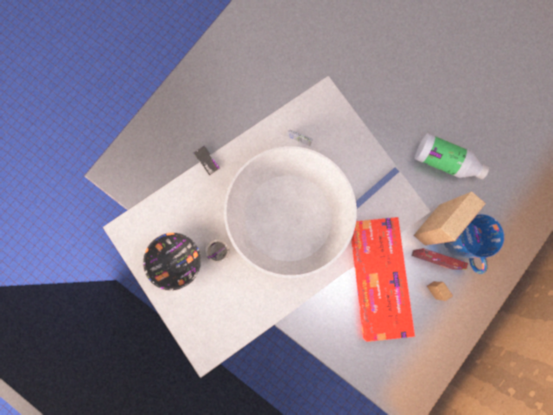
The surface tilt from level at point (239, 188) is 77°.
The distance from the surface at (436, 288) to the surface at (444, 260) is 6 centimetres.
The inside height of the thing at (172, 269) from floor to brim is 5 centimetres.
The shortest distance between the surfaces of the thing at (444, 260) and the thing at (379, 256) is 3 centimetres.
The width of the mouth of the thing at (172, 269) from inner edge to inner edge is 11 centimetres.
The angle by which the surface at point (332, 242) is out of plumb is 16°.
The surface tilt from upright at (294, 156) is 13°.
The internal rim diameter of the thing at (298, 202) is 24 centimetres.
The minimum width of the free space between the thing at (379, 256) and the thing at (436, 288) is 5 centimetres.
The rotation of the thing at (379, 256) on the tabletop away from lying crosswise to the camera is 84°.
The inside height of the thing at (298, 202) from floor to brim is 12 centimetres.
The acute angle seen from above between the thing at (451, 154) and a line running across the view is 24°.
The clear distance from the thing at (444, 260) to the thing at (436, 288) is 4 centimetres.
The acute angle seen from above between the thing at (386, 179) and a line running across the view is 41°.
